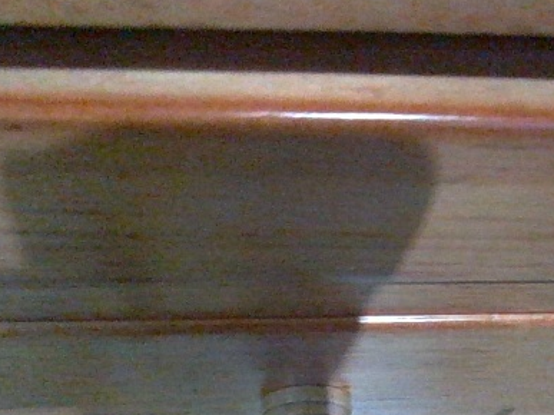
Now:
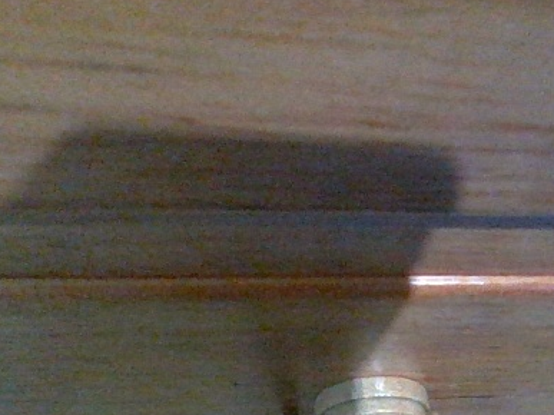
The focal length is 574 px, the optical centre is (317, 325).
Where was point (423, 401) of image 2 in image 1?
moved
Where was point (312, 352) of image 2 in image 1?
moved
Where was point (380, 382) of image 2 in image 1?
moved
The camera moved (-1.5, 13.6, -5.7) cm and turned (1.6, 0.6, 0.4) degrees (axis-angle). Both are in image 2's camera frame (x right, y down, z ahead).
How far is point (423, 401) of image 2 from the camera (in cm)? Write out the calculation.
In image 1: it moved, so can't triangulate
Depth by eye ≈ 8.5 cm
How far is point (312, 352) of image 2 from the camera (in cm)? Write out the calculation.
In image 1: it moved, so can't triangulate
Depth by eye ≈ 7.5 cm
